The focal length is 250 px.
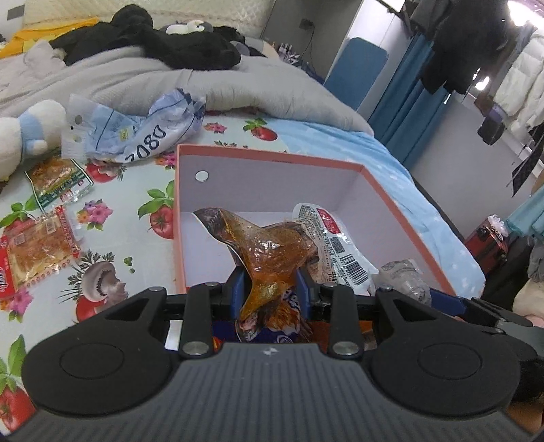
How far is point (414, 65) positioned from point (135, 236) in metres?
2.40

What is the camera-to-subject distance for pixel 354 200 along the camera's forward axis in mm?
435

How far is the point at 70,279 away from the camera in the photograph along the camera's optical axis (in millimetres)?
233

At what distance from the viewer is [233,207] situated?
1.278ft

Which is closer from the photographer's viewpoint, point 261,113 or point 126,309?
point 126,309

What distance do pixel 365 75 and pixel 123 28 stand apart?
143.0 cm

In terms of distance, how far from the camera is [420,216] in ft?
1.97

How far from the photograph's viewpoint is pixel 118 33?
1.796 feet

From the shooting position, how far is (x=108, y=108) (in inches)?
15.73

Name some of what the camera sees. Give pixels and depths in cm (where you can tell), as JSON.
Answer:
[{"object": "grey duvet", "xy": [136, 78], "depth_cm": 46.8}, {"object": "bed", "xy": [112, 211], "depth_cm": 32.5}, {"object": "crumpled blue-white bag", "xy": [143, 126], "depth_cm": 38.7}, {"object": "plush toy", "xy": [20, 136]}, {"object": "open pink box", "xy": [272, 160], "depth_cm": 35.4}]

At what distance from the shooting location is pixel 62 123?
12.71 inches

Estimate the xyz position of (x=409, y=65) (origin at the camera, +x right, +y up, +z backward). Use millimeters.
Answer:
(1226, 1309, -1725)

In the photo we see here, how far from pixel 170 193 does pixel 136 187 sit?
0.195 ft

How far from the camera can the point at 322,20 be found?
1537 mm

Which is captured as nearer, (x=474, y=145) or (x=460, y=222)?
(x=474, y=145)

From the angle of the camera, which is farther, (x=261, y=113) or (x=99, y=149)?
(x=261, y=113)

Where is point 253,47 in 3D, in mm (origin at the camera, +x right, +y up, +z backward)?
(-105, 993, -1285)

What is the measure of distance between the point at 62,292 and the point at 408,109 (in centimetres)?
241.3
